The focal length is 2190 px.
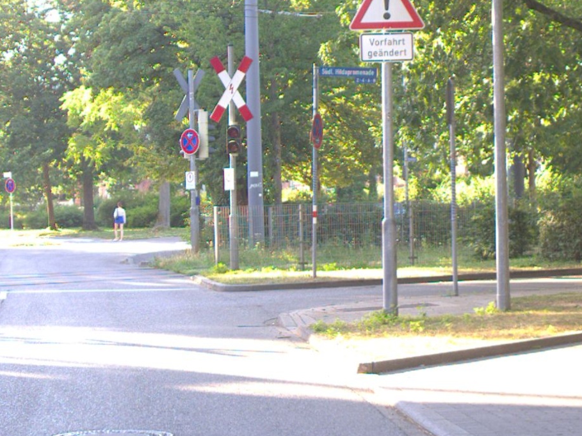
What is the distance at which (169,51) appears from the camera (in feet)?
202

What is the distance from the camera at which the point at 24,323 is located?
91.4 feet

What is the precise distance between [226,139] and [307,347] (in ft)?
93.2

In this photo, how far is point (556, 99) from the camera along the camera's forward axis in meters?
36.7

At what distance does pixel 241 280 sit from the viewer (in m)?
37.2

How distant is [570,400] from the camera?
52.5 ft

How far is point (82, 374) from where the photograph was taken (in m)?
19.5

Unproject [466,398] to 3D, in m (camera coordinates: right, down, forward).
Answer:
(1.30, 1.34, 16.39)

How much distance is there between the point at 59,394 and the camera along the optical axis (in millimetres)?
17408

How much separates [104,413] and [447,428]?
2644 millimetres

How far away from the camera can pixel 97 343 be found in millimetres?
23625

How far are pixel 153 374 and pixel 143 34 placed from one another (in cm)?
3897

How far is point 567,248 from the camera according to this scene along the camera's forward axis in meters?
38.8

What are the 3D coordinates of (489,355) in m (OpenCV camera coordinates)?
(1.80, 1.24, 19.92)

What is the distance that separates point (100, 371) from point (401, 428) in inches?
207

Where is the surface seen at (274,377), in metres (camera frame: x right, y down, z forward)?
(-0.14, 1.37, 18.95)

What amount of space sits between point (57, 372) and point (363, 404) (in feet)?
13.3

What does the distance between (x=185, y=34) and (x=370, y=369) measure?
39.8 meters
